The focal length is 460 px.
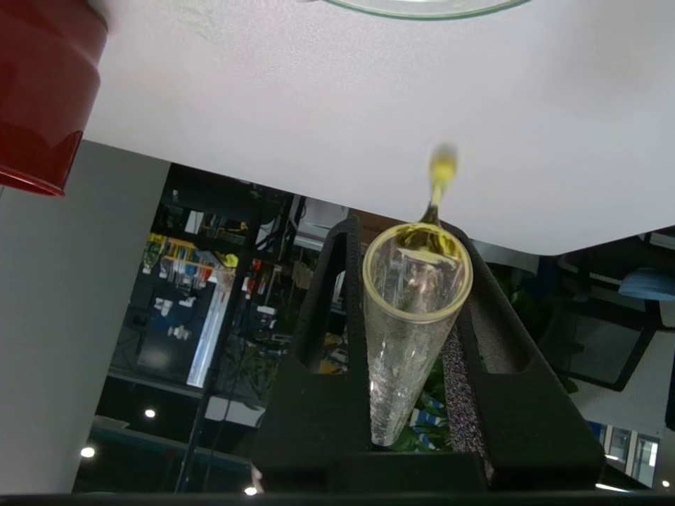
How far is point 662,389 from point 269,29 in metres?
3.53

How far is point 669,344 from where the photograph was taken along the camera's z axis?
2851mm

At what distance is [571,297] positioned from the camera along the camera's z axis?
1.94 meters

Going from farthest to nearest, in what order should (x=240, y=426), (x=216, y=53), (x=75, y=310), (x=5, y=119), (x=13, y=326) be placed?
(x=240, y=426)
(x=75, y=310)
(x=13, y=326)
(x=216, y=53)
(x=5, y=119)

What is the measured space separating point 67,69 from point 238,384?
403.4 cm

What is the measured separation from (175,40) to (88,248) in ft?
1.92

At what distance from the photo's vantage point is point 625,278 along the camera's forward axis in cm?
175.1

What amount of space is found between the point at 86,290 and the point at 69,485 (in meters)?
0.38

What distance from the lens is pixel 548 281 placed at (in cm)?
200.2

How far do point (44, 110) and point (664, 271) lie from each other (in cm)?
204.2

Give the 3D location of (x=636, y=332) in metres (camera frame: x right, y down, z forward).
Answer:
(1.348, 0.359, 1.966)

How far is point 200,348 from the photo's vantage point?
3923 mm

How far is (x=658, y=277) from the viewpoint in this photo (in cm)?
168.0

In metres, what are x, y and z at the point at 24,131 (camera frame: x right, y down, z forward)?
(-0.134, -0.052, 0.199)

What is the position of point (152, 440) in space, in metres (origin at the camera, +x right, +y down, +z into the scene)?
(-1.737, 1.763, 4.343)

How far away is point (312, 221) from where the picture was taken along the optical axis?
115.07 inches

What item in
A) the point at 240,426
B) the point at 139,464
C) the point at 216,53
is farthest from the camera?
the point at 139,464

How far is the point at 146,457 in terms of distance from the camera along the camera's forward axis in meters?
4.30

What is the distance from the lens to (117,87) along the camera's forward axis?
328mm

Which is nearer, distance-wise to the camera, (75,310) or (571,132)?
(571,132)

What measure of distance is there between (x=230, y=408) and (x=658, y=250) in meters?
3.44

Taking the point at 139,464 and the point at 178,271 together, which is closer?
the point at 178,271

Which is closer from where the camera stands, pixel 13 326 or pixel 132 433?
pixel 13 326
